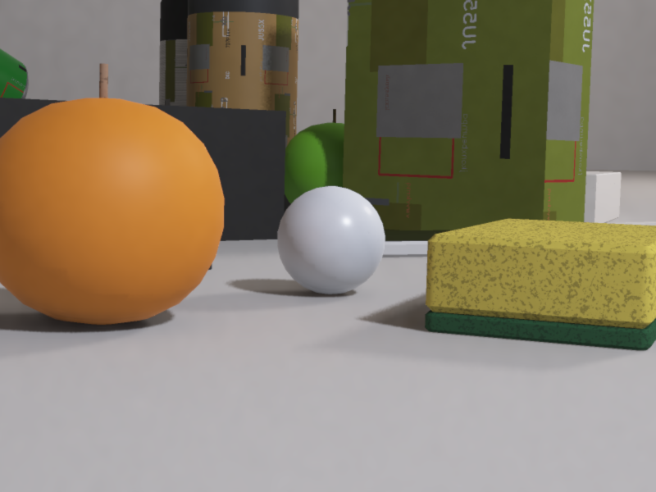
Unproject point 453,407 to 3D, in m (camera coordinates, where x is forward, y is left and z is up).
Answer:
(0.232, -0.026, -0.034)

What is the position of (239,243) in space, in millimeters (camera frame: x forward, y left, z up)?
(616, 50, 2)

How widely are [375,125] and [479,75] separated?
0.280ft

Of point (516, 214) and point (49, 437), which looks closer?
point (49, 437)

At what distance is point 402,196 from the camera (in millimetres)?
733

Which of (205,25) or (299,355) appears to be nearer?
(299,355)

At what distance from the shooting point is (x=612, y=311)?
0.31 meters

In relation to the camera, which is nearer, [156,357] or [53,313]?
[156,357]

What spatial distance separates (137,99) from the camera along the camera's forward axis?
11.659 ft

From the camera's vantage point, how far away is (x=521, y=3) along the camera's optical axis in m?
0.67

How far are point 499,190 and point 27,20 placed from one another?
9.818ft

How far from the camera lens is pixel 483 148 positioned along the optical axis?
0.69m

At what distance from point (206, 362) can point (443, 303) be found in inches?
3.28

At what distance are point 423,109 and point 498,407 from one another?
50.1cm

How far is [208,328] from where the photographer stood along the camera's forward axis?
12.83 inches

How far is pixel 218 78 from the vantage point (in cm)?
84.2

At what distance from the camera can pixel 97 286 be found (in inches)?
11.86

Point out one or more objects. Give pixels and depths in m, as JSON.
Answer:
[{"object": "ball", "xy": [330, 240], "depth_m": 0.388}]
